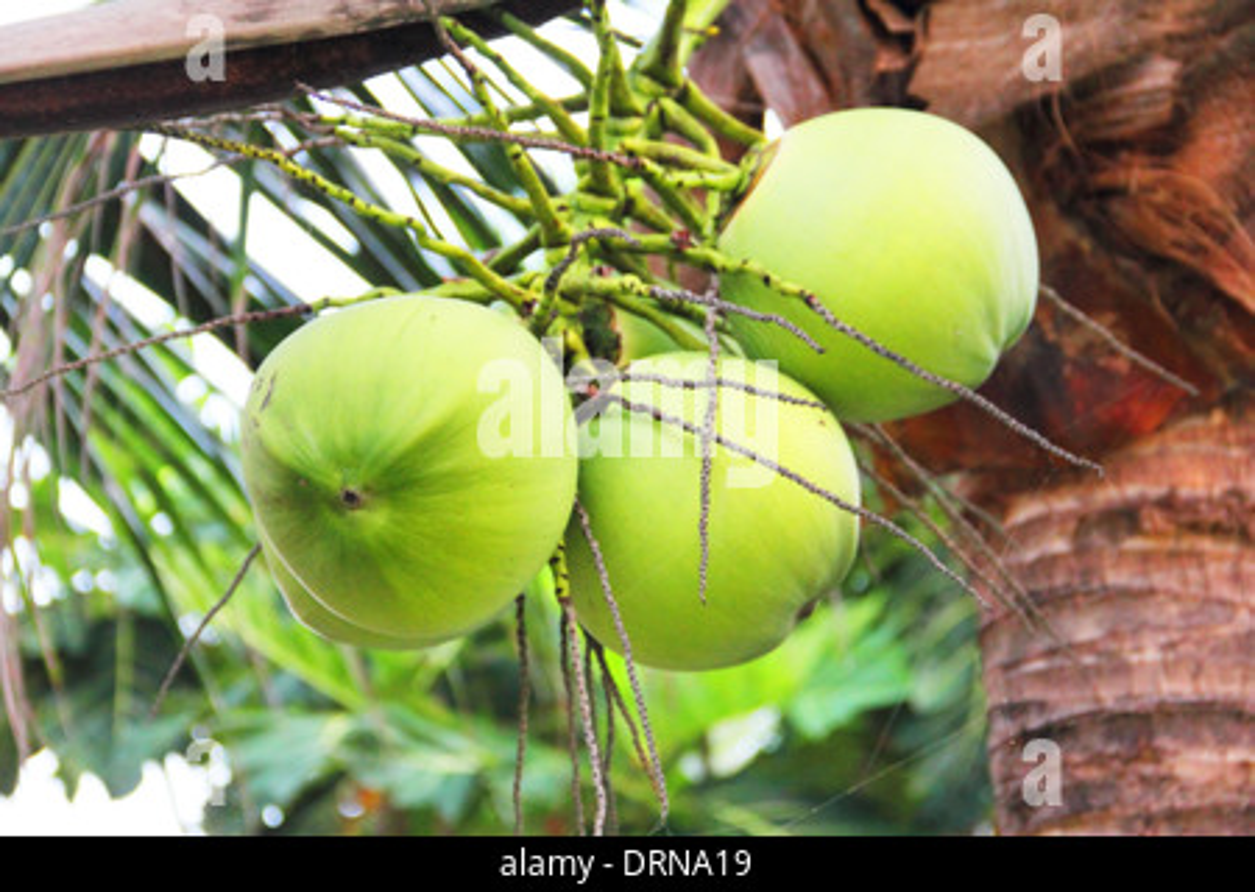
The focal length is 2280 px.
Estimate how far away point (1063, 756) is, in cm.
157.8
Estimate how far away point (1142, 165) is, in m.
1.547
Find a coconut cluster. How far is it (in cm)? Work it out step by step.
Location: (656, 450)
Endpoints: (277, 572), (1036, 249)
Span in the image = √((1036 − 277)² + (572 − 249)²) = 825 px
True span ≈ 46.7 cm
Depth = focal length × true span ÷ span in the image = 2280 × 46.7 ÷ 825 = 129.1 cm
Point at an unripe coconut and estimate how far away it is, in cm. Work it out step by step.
Location: (411, 464)
Endpoints: (377, 302), (444, 639)
Span in the image = √((444 − 377)² + (639 − 302)²) = 344 px
True span ≈ 18.7 cm
Depth = focal length × true span ÷ span in the image = 2280 × 18.7 ÷ 344 = 123.9 cm
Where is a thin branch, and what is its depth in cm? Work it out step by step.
Location: (804, 486)
Endpoints: (601, 394), (985, 603)
Span in the image = √((985 − 601)² + (603 − 394)²) = 437 px
True span ≈ 23.9 cm
Depth = focal length × true span ÷ span in the image = 2280 × 23.9 ÷ 437 = 124.7 cm
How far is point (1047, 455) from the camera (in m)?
1.645
